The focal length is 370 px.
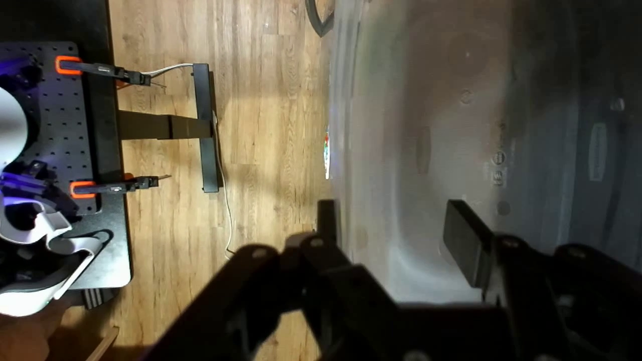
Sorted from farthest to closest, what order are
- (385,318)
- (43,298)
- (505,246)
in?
1. (43,298)
2. (505,246)
3. (385,318)

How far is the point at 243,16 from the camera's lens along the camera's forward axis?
1.761 m

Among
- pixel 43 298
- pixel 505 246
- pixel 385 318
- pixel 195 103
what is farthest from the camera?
pixel 195 103

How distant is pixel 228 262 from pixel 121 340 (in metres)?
2.145

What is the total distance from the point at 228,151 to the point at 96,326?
1096mm

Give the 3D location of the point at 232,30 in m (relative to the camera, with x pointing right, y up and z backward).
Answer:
(-0.431, 0.720, -1.763)

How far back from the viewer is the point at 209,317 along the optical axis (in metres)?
0.089

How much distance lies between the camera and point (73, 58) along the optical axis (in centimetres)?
62.3

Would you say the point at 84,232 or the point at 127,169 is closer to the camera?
the point at 84,232

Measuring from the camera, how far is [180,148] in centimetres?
178.6

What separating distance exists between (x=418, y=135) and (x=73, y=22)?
0.684 metres

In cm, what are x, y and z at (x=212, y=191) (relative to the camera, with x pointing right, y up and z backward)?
(-53.3, -4.9, -178.4)

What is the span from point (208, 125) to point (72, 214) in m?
1.094

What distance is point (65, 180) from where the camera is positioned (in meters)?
0.651

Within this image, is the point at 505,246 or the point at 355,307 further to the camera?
the point at 505,246

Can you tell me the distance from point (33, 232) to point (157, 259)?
4.248 ft

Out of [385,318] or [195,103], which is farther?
[195,103]

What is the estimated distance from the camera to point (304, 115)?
1822mm

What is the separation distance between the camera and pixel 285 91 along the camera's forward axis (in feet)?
5.929

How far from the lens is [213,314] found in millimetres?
90

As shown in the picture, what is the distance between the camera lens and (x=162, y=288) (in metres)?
1.845

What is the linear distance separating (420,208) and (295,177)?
163.9cm

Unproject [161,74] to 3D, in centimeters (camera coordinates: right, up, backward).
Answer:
(-76.3, 50.4, -173.8)
